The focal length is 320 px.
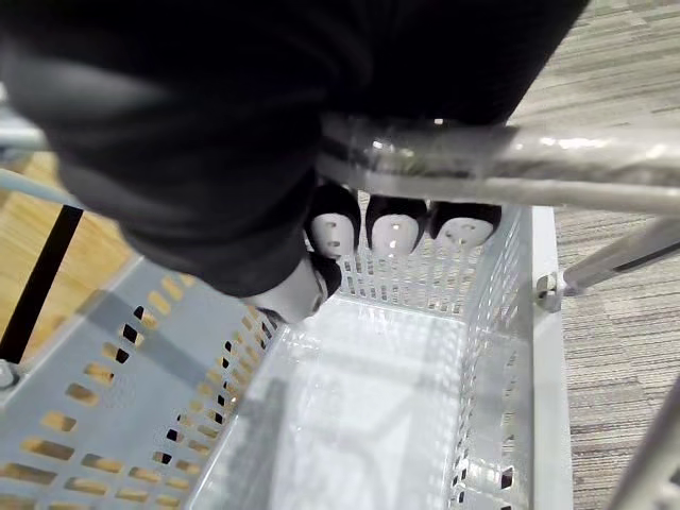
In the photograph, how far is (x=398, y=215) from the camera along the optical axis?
0.089 m

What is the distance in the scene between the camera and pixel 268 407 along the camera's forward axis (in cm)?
35.2

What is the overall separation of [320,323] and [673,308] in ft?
2.173

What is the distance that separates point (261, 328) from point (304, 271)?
29.3 cm

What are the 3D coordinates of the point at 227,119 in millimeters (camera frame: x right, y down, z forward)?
(-16, -22, 48)

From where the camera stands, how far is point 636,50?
1.012 m

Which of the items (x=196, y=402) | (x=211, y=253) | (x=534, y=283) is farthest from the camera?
(x=196, y=402)

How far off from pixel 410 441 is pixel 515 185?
325mm

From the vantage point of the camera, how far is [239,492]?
307 millimetres

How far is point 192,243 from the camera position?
0.065m

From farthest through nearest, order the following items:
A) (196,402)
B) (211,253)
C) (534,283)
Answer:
(196,402)
(534,283)
(211,253)

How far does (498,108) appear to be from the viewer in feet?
0.213

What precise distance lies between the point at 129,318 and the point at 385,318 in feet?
0.891

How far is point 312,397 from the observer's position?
35.5 centimetres

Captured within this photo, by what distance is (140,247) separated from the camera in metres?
0.068

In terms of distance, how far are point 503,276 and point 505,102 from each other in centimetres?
18.2

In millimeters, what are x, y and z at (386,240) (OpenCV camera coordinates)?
(17, -8, 100)

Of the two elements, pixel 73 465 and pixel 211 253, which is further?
pixel 73 465

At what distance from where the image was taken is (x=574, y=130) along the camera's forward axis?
2.06 inches

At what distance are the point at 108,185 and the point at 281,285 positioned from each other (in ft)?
0.154

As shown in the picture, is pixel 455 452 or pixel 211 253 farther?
pixel 455 452

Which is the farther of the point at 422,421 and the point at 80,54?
the point at 422,421

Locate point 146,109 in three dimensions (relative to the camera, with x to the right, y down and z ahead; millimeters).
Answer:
(-25, -21, 43)
